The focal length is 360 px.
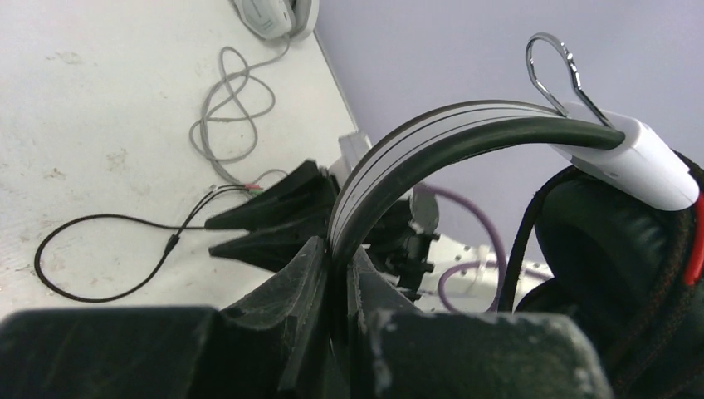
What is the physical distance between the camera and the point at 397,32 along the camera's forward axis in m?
0.784

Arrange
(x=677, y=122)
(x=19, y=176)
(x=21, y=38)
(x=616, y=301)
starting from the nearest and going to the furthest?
1. (x=616, y=301)
2. (x=19, y=176)
3. (x=21, y=38)
4. (x=677, y=122)

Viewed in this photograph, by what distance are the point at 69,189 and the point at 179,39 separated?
0.989ft

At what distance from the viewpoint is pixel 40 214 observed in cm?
40.5

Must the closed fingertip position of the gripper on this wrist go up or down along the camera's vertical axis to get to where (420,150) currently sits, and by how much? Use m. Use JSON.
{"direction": "up", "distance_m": 0.033}

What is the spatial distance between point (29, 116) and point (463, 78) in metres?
0.706

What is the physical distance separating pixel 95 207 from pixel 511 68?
0.718 metres

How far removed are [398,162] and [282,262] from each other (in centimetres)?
28.5

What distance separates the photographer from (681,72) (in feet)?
1.797

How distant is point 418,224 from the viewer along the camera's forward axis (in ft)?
1.208

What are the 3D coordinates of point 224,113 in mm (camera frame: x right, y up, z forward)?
(-214, 154, 611)

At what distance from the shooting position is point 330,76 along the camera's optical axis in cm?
84.2

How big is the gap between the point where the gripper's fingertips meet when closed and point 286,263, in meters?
0.237

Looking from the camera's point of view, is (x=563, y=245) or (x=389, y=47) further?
(x=389, y=47)

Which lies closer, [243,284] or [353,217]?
[353,217]

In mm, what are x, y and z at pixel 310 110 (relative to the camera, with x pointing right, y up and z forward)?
(-83, 198, 767)

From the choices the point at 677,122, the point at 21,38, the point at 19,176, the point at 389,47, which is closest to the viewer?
the point at 19,176

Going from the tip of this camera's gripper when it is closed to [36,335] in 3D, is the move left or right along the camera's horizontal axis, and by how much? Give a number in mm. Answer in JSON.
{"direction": "left", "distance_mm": 24}

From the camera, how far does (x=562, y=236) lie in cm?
16.0

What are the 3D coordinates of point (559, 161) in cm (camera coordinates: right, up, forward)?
(40.3, 8.1, 68.5)

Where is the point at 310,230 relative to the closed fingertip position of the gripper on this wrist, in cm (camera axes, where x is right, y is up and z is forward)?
(-3.1, -0.8, 18.6)

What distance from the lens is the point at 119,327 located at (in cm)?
3.3

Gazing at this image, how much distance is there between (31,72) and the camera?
431 millimetres

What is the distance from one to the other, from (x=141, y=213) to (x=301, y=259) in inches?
17.89

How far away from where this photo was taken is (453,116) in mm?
112

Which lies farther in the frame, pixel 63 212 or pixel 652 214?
pixel 63 212

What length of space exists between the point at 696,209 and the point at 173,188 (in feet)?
1.799
